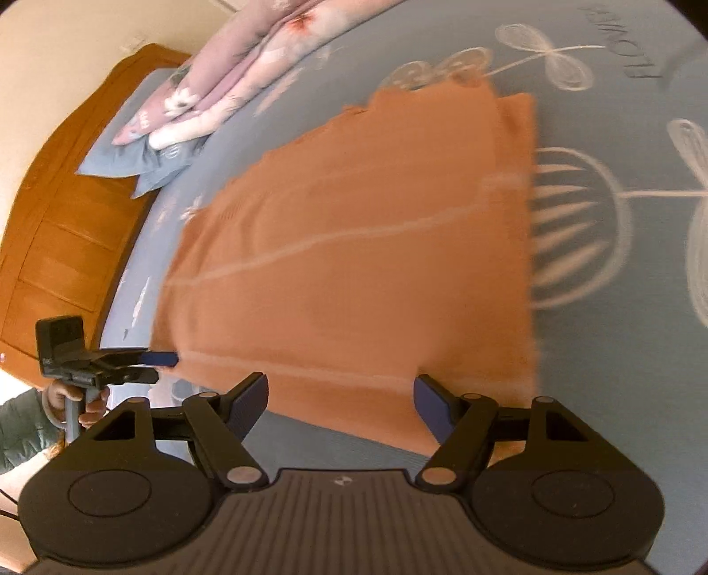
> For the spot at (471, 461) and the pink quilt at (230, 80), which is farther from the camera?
the pink quilt at (230, 80)
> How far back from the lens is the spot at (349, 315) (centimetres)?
20.1 centimetres
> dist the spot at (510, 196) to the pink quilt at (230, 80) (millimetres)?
827 millimetres
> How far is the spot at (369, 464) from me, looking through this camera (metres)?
0.167 metres
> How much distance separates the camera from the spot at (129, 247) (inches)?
44.1 inches
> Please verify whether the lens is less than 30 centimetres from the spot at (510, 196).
yes
